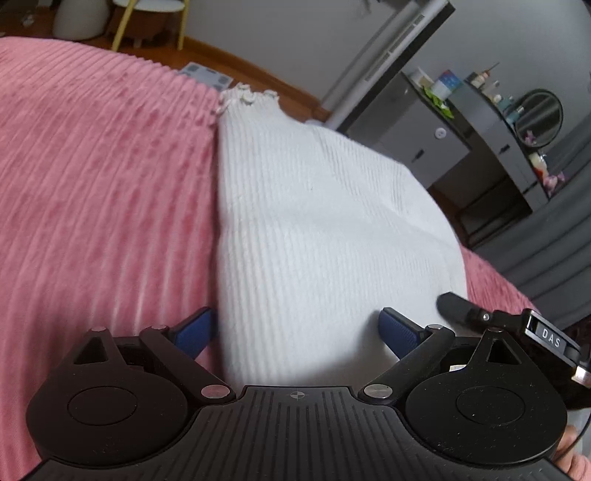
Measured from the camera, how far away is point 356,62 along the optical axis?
123.5 centimetres

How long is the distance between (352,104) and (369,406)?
138.3cm

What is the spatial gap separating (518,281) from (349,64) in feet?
5.297

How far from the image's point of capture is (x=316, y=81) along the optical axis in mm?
1375

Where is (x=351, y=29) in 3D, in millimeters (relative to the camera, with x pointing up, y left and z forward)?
(1138, -290, 1101)

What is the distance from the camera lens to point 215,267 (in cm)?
15.0

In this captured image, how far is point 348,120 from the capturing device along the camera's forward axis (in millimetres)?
1279

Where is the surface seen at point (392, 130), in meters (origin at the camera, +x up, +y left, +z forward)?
(0.513, -0.426, 1.095)

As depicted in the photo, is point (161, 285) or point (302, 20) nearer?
point (161, 285)

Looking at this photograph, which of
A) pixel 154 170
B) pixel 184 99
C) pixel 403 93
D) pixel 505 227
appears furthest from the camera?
pixel 505 227

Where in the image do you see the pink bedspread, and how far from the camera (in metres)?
(100, 185), 0.133 metres

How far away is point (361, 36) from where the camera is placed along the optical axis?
112.5 centimetres

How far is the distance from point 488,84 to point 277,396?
1.705m

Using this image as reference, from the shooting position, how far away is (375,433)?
47mm

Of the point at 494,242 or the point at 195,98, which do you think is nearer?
the point at 195,98

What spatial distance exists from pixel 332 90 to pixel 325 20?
421 millimetres

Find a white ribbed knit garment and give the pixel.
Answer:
(314, 229)

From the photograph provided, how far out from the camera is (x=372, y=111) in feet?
4.184

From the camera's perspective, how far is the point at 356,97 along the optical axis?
117.3 centimetres
